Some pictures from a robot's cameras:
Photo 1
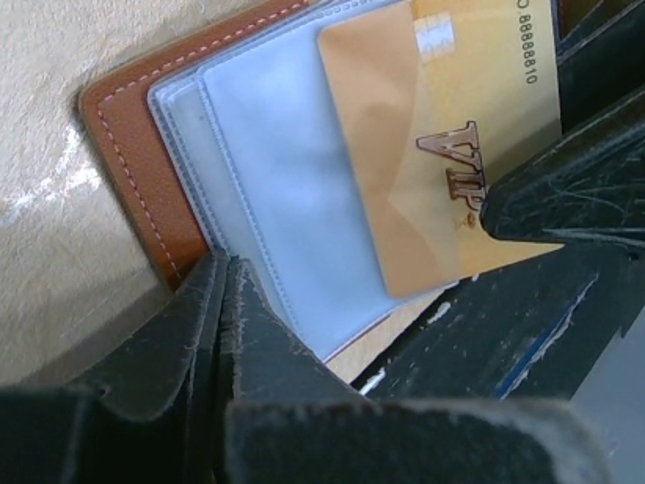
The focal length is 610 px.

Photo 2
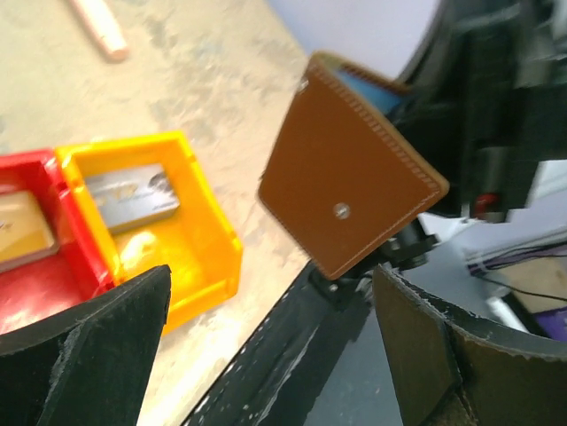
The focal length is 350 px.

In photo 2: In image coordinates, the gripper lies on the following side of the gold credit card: right.
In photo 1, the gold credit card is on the right.
